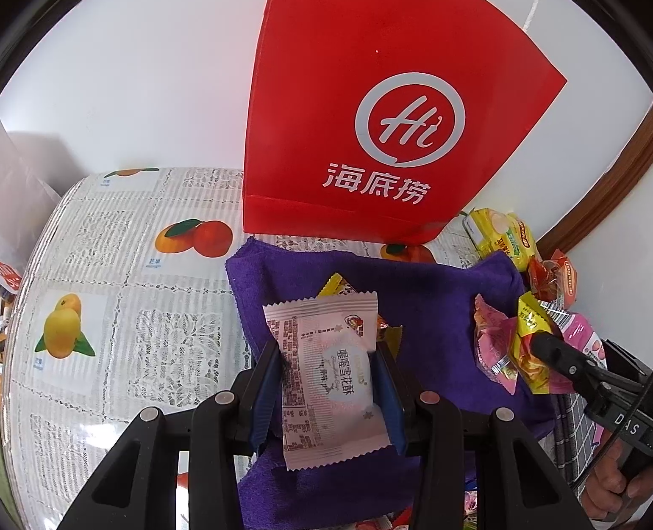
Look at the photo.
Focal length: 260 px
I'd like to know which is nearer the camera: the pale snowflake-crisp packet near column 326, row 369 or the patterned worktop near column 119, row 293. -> the pale snowflake-crisp packet
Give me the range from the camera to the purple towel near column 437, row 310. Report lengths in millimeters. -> 257 mm
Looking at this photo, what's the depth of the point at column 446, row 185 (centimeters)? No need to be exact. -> 21 cm
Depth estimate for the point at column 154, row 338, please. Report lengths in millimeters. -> 172 mm
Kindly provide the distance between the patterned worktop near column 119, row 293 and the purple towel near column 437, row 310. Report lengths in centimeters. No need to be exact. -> 32 cm
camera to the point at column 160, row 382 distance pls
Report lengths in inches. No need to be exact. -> 6 in
